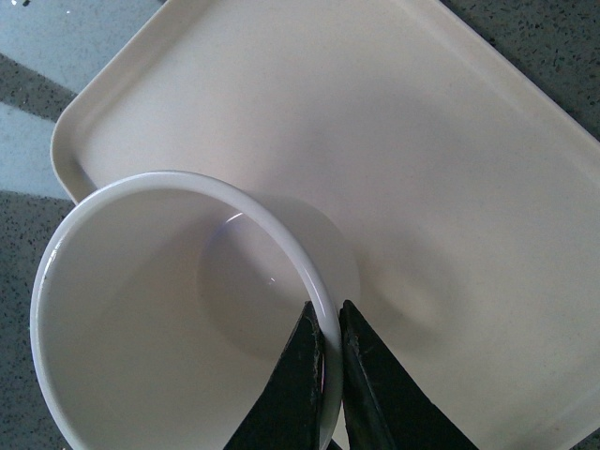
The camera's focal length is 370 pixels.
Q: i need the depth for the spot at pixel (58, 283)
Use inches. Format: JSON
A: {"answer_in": 4.3}
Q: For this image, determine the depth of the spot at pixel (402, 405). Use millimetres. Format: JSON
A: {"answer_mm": 65}
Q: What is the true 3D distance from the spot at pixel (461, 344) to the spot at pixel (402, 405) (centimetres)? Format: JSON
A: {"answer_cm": 13.5}
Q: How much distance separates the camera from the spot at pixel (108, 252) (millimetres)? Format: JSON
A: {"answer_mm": 121}
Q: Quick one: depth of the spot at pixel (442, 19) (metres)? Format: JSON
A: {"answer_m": 0.187}
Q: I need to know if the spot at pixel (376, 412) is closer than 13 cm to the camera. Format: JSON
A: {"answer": true}
